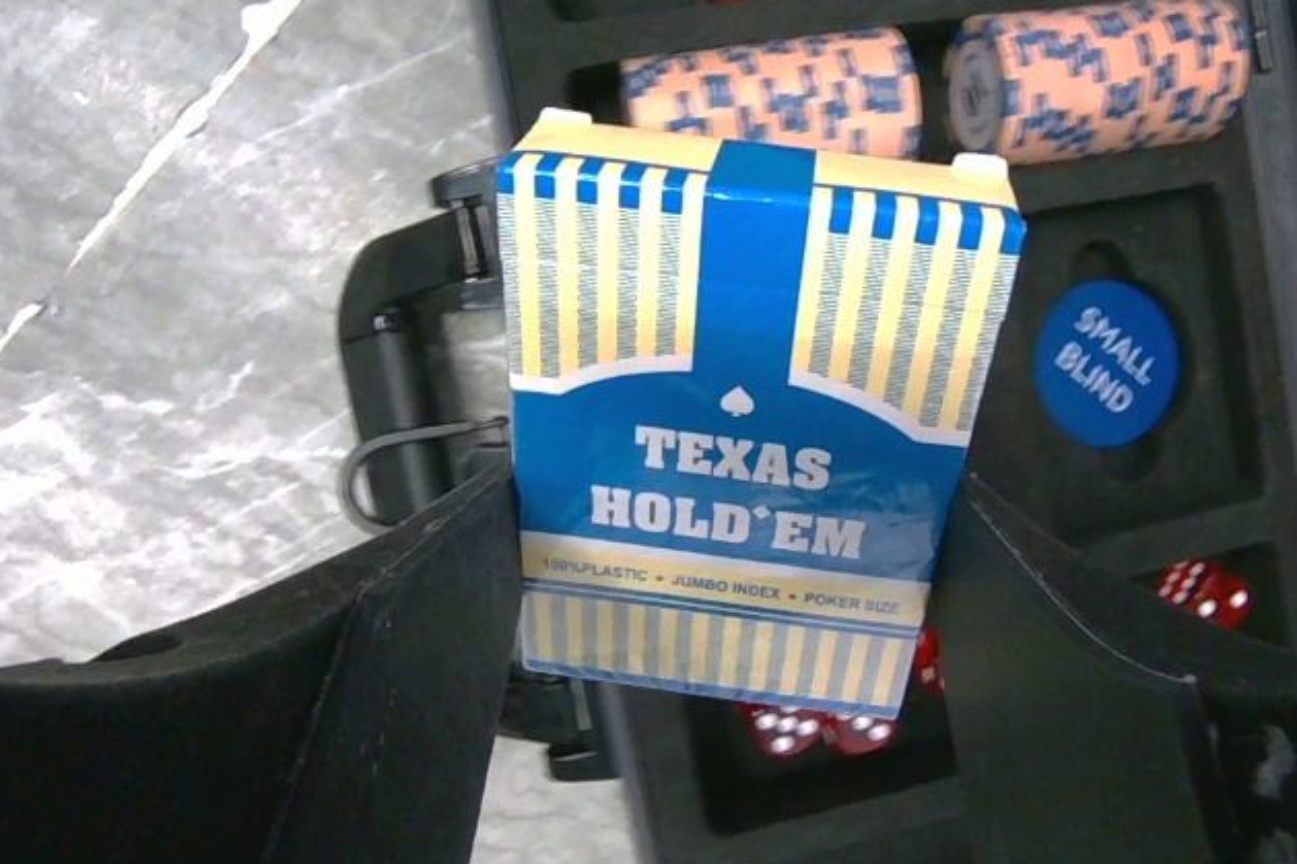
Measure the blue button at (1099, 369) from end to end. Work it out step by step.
Actual span ≈ 4.6 cm
Edge pixels: (1054, 416), (1160, 309)
Span in the image = √((1160 − 1054)² + (416 − 309)²) = 151 px
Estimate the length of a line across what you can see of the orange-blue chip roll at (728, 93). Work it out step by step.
Actual span ≈ 7.0 cm
Edge pixels: (623, 93), (918, 93)
Span in the image = 918 − 623 = 295 px
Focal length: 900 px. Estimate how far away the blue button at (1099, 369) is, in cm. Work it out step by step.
Depth = focal length × actual span / span in the image = 900 × 4.6 / 151 = 27.4 cm
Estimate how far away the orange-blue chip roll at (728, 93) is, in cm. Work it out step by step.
Depth = focal length × actual span / span in the image = 900 × 7.0 / 295 = 21.4 cm
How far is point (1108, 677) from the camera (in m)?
0.069
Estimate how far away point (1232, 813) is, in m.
0.055
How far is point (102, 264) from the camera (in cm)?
24.7
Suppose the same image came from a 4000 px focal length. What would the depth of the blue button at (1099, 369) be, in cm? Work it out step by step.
Depth = focal length × actual span / span in the image = 4000 × 4.6 / 151 = 121.9 cm
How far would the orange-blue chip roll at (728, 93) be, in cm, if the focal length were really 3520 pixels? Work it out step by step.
Depth = focal length × actual span / span in the image = 3520 × 7.0 / 295 = 83.5 cm
